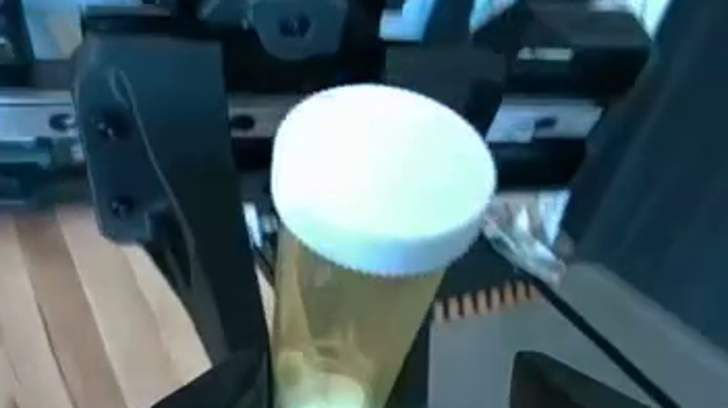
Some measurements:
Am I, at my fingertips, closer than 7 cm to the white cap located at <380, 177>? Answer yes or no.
yes
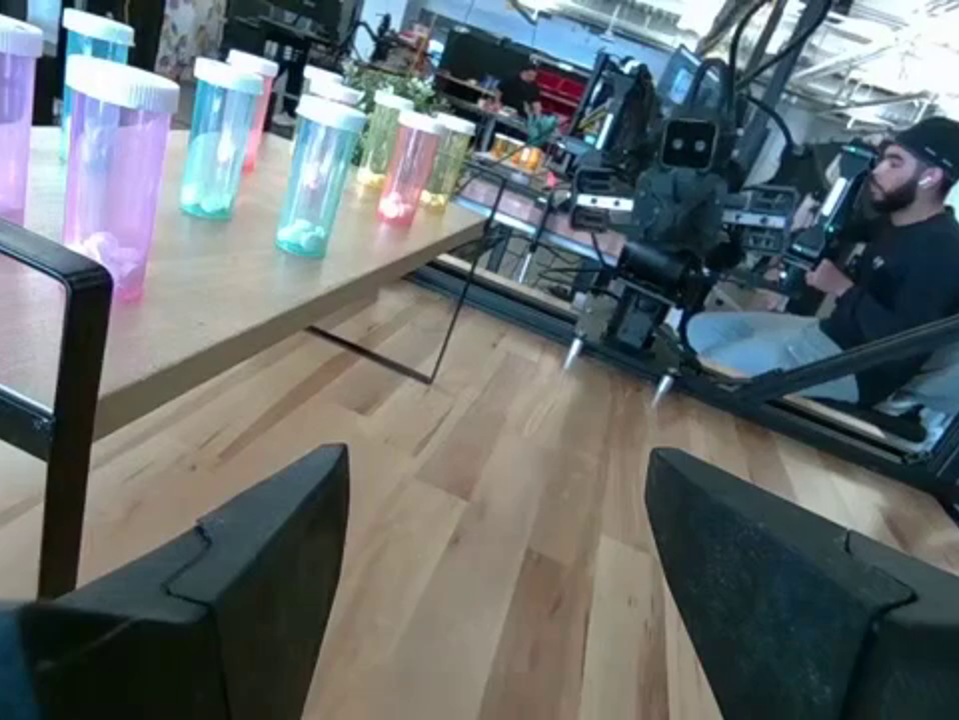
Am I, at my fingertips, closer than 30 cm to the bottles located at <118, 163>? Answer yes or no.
yes
